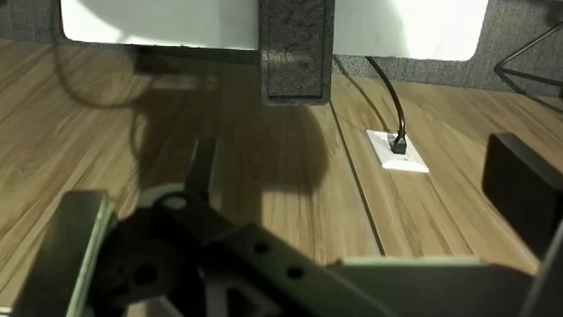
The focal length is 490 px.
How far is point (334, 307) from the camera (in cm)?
7.4
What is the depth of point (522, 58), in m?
1.326
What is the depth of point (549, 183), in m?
0.126
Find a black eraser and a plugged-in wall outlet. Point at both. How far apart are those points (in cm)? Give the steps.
Black eraser: pixel (299, 8), depth ≈ 32.9 cm
Plugged-in wall outlet: pixel (401, 161), depth ≈ 90.8 cm
Gap across the image ≈ 28.7 cm
Depth gap = 90.8 - 32.9 = 57.9 cm
Total distance = sqrt(gap across the image^2 + depth gap^2) = sqrt(28.7^2 + 57.9^2) = 64.6 cm
